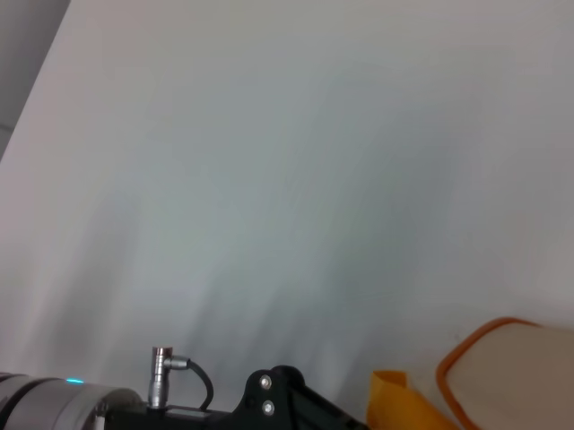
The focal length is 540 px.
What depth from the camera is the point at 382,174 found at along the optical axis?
1.095ft

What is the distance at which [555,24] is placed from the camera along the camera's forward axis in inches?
11.74

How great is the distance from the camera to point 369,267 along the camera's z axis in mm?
334

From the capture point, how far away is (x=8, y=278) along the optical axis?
1.689ft

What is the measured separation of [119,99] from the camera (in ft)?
1.580

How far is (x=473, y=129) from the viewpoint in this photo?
31.5 cm

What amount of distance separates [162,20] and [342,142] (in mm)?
224

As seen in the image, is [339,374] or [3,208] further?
[3,208]

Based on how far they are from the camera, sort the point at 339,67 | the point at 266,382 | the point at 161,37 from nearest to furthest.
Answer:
1. the point at 266,382
2. the point at 339,67
3. the point at 161,37

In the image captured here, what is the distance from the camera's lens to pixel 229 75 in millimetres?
417

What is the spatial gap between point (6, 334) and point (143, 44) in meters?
0.290

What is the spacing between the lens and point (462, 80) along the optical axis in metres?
0.319

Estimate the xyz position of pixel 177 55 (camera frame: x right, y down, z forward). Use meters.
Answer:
(-0.096, -0.133, 0.454)

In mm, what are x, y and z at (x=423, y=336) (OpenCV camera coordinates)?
(77, 71, 322)

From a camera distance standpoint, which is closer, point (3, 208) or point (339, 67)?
point (339, 67)

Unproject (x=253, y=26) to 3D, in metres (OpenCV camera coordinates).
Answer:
(-0.030, -0.144, 0.414)

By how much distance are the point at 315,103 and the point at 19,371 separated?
34.9 centimetres

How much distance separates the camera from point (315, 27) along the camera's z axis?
1.255ft

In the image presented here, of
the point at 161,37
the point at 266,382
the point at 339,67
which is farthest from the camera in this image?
the point at 161,37

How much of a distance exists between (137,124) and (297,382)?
0.896 ft
